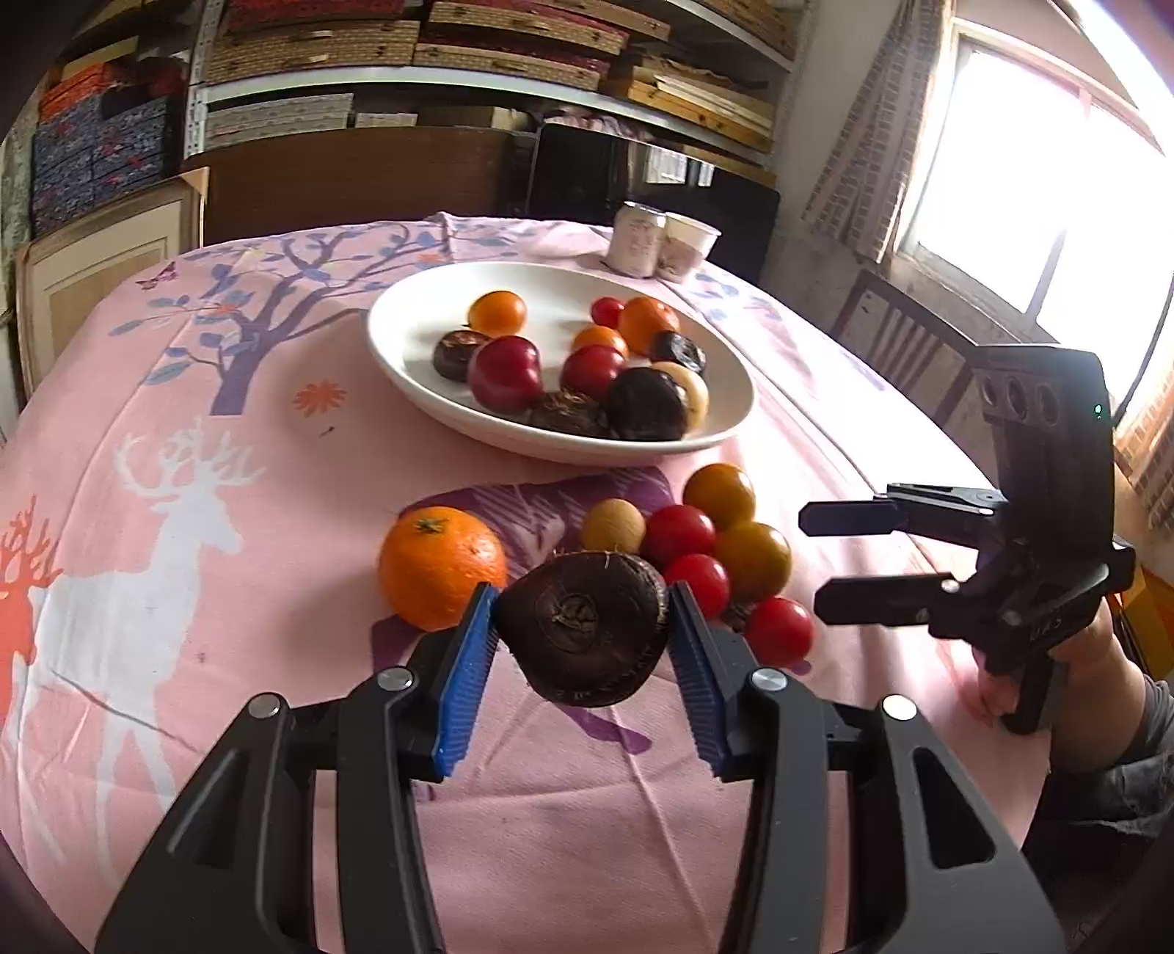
1. Give me the direct distance from the dark brown fruit at (585,621) to the white plate at (430,303). [meters] Reply in plain English.
Taking depth into account, the dark brown fruit at (585,621) and the white plate at (430,303) are 0.273 meters apart.
2. Tell me if the dark brown fruit at (585,621) is wider than 0.07 meters. (yes/no)
No.
3. Tell me which of the dark brown fruit at (585,621) and the white plate at (430,303) sits nearer to the lens. Reply in plain English.
Between the dark brown fruit at (585,621) and the white plate at (430,303), the one closer to the camera is the dark brown fruit.
